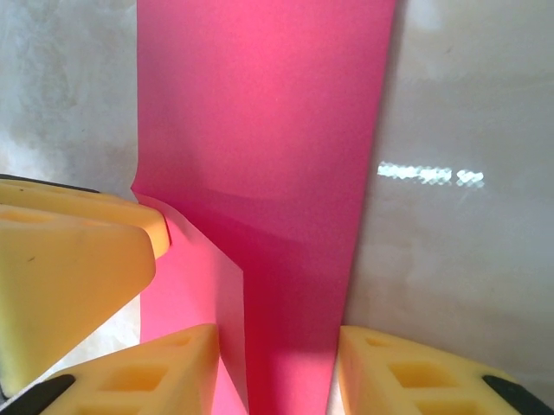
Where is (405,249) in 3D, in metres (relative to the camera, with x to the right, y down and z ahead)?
(0.030, 0.009, 0.079)

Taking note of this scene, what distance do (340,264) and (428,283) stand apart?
21 mm

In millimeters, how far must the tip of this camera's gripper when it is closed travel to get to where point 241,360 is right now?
18

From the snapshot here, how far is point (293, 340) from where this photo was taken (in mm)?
97

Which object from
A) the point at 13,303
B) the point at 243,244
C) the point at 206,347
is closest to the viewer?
the point at 13,303

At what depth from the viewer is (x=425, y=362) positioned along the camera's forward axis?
0.069 metres

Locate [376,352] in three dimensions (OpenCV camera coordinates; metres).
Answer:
(0.021, 0.030, 0.072)

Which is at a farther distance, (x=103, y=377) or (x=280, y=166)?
(x=280, y=166)

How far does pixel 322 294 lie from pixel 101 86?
0.120 m

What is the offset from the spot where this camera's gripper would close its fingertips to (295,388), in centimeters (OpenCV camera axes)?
(0.5, 1.7, 0.6)

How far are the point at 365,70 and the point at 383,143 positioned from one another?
0.017 m

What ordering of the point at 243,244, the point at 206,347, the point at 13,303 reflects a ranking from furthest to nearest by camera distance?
the point at 243,244 > the point at 206,347 > the point at 13,303

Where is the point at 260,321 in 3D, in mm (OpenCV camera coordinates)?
(-5, 33, 101)

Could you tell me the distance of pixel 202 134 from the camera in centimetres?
10.5

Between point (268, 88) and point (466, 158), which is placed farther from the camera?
point (268, 88)

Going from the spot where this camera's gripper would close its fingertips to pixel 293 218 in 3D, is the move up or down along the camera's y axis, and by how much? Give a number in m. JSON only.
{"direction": "up", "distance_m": 0.033}

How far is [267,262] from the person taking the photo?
9.8 centimetres

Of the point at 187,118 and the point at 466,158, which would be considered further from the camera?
the point at 187,118

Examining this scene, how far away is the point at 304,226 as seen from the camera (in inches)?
3.55

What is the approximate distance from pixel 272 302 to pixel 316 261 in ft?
0.064

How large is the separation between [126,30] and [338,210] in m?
0.103

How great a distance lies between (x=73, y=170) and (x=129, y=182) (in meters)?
0.045

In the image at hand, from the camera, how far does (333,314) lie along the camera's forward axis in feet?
0.295

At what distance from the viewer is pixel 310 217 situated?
0.292 feet

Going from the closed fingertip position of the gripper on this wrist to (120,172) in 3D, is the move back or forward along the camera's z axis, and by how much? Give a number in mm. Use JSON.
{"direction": "forward", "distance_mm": 45}

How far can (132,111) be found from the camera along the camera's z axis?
0.128 metres

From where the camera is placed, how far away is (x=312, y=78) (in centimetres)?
8.3
